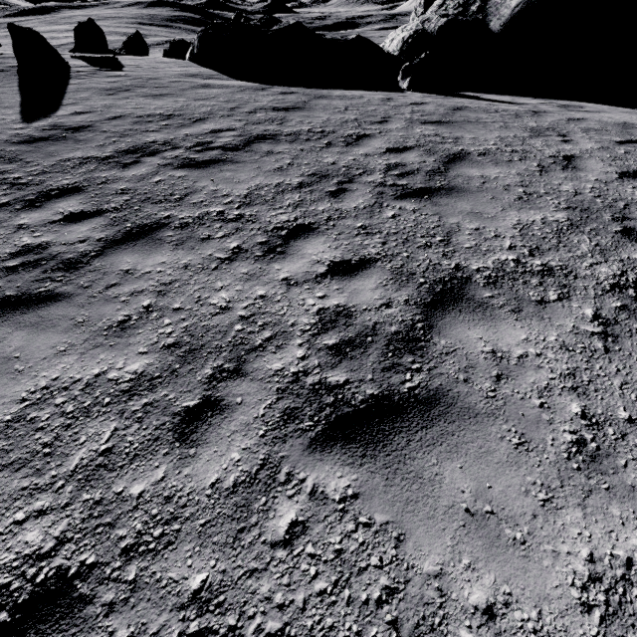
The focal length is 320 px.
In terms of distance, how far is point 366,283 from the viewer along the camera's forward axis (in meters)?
3.64

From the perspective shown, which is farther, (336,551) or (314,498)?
(314,498)

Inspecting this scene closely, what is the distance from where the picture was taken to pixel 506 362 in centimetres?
286

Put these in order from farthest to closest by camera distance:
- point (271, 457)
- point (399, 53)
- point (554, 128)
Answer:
point (399, 53)
point (554, 128)
point (271, 457)

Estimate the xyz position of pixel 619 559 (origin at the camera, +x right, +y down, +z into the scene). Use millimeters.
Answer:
(1770, 1419, 1872)

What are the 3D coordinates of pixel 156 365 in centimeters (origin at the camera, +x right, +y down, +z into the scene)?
(-146, 43, 288)

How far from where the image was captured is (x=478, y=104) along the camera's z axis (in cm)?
977

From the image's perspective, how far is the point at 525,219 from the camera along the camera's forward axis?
181 inches

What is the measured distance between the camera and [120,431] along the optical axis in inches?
97.0

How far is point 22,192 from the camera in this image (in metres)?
5.31

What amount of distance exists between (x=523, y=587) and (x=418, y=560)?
0.57 meters

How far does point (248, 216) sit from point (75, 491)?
3758 mm

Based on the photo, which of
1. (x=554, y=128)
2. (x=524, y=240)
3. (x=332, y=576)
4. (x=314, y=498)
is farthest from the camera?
(x=554, y=128)

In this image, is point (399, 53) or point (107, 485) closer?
point (107, 485)

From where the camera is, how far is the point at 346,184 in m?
5.44

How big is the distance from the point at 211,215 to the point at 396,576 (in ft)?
15.3

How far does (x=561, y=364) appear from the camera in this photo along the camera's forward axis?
2838 millimetres

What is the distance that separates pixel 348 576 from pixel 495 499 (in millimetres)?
1068

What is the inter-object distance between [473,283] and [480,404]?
1.59 m

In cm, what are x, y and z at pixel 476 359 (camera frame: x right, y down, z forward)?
(143, 37, 289)

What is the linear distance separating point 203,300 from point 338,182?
11.0 feet

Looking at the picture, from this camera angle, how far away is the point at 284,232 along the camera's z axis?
441 centimetres

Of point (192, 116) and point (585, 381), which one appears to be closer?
point (585, 381)
